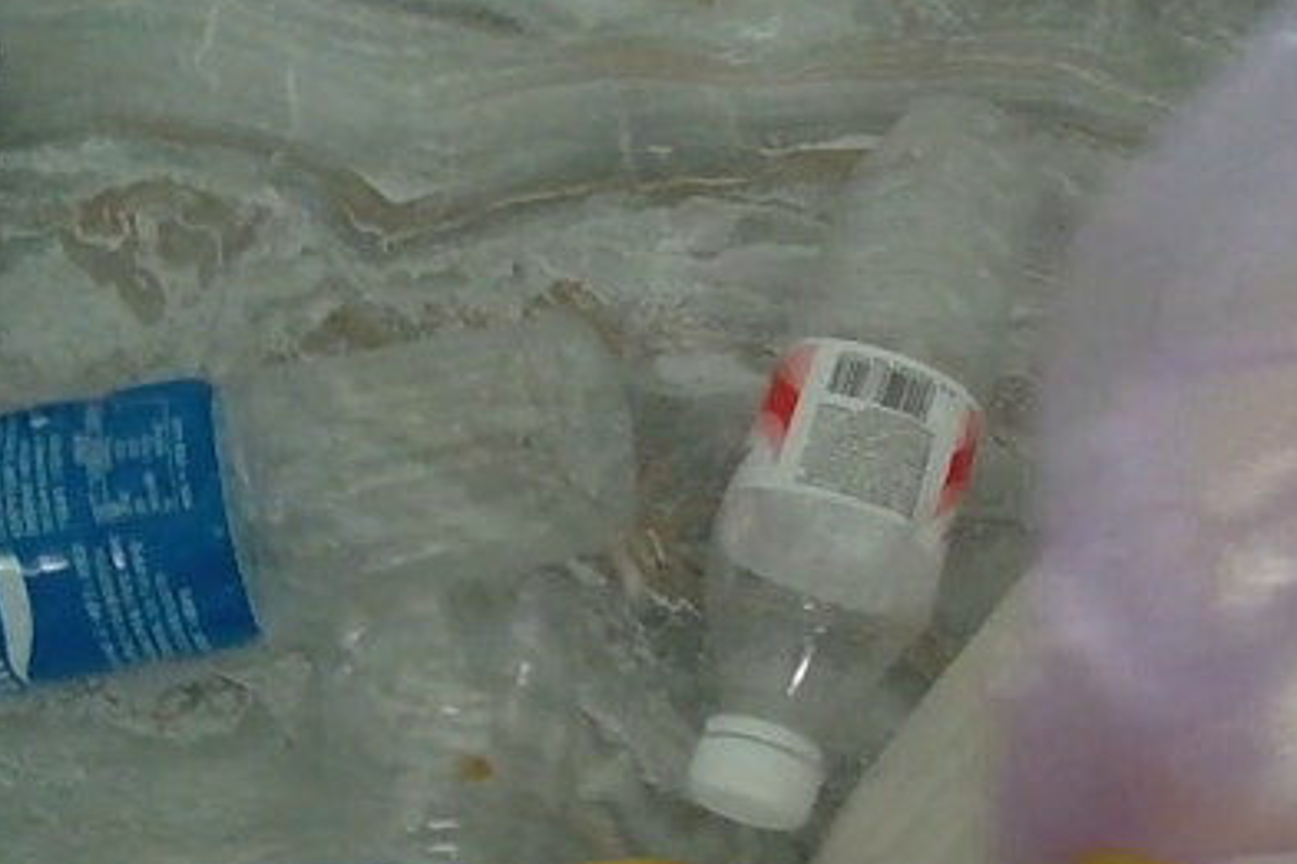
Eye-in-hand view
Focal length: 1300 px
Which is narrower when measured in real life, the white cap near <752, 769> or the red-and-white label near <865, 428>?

The white cap

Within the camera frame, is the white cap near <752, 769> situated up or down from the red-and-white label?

Down

